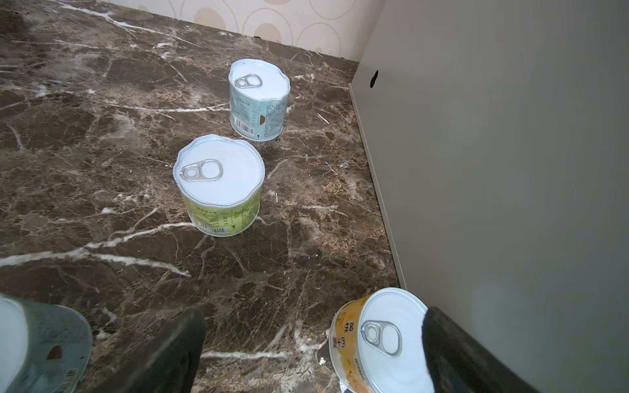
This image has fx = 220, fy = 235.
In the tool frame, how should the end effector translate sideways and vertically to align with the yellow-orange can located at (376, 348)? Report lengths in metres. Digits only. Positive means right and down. (0.049, 0.077)
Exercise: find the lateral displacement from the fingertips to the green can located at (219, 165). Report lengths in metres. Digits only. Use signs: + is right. -0.080
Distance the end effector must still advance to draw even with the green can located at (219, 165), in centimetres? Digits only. 12.8
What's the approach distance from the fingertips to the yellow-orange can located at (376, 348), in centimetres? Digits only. 3.5
